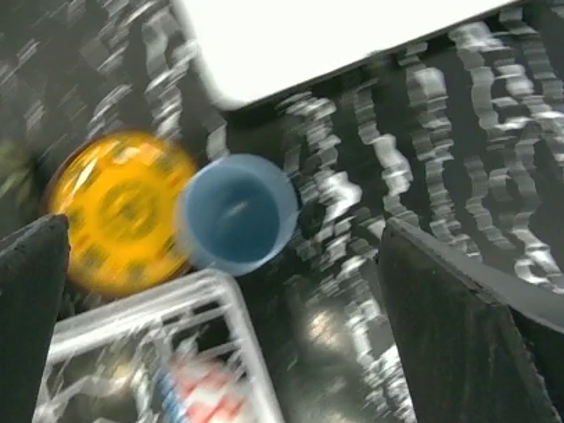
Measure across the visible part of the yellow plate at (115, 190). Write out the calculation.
Physical size: about 14.6 cm
Edges: (108, 294), (127, 131)
Size in pixels = sqrt((127 - 108)^2 + (294 - 131)^2) = 164 px
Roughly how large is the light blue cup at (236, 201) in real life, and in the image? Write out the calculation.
Physical size: about 8.4 cm
Edges: (236, 154), (236, 275)
Size in pixels = 275 - 154 = 121 px
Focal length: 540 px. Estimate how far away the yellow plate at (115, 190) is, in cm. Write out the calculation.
Distance = focal length * physical size / size in pixels = 540 * 14.6 / 164 = 48.1 cm
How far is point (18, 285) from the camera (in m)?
0.115
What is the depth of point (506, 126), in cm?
46.5
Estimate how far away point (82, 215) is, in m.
0.494
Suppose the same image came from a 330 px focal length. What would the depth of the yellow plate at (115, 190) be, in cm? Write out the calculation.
Distance = focal length * physical size / size in pixels = 330 * 14.6 / 164 = 29.4 cm
